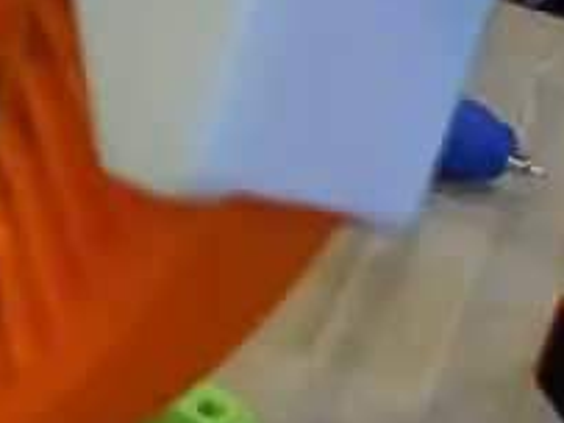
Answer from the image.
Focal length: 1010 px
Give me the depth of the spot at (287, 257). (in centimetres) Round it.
11
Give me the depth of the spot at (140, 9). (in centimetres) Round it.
10
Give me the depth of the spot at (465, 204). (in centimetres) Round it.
62
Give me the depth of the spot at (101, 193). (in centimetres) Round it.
11
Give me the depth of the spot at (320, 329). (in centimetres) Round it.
48
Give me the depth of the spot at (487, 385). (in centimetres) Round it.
48
